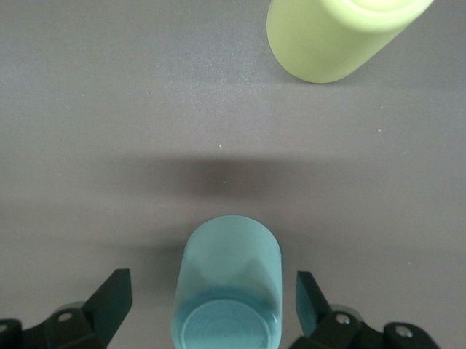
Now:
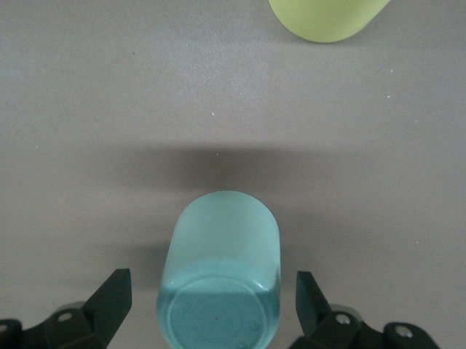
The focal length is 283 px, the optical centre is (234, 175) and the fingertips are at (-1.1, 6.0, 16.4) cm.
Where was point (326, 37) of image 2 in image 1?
[322, 78]
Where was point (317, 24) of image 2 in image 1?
[313, 69]
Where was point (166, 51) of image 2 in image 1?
[178, 90]
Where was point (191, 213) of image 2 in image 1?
[200, 237]
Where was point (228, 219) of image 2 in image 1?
[234, 245]
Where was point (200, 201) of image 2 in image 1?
[208, 225]
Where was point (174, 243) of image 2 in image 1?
[184, 266]
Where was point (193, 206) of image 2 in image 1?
[201, 229]
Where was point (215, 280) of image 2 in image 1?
[224, 303]
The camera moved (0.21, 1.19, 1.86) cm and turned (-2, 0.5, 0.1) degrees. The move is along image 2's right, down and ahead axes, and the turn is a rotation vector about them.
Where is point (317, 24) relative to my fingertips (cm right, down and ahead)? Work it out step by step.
In image 1: (313, 69)
Lens distortion: small
Corrected for the turn = (313, 69) rotated by (2, -0.5, -0.1) degrees = (311, 58)
Shift in y = 58 − 24 = 34 px
Pixels from centre = 58 − 175 = -117 px
Depth = (focal length × move down − pixels from centre × move ahead) ÷ shift = (283 × 1.19 − (-117) × 1.86) ÷ 34 = (336.77 − (-217.62)) ÷ 34 = 554.39 ÷ 34 = 16.3 cm
Right of the camera = (x − centre x) × depth ÷ focal length = (317 − 234) × 16.3 ÷ 283 = 4.8 cm
Down from the camera = (y − centre y) × depth ÷ focal length = (24 − 175) × 16.3 ÷ 283 = -8.7 cm
Offset = (right, down, depth) − fingertips = (4.8, -8.7, 16.3) − (-1.1, 6.0, 16.4) = (5.9, -14.7, -0.1) cm
If I closed now, would that point be between the fingertips? no
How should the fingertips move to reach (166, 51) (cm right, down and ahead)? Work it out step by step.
In image 1: (178, 90)
Lens distortion: small
Corrected for the turn = (178, 90) rotated by (2, -0.5, -0.1) degrees = (175, 79)
Shift in y = 79 − 51 = 28 px
Pixels from centre = 79 − 175 = -96 px
Depth = (focal length × move down − pixels from centre × move ahead) ÷ shift = (283 × 1.19 − (-96) × 1.86) ÷ 28 = (336.77 − (-178.56)) ÷ 28 = 515.33 ÷ 28 = 18.4 cm
Right of the camera ≈ -4.5 cm
Down from the camera ≈ -8.2 cm
Offset = (right, down, depth) − fingertips = (-4.5, -8.2, 18.4) − (-1.1, 6.0, 16.4) = (-3.4, -14.2, 2.0) cm
If I closed now, would that point be between the fingertips? no
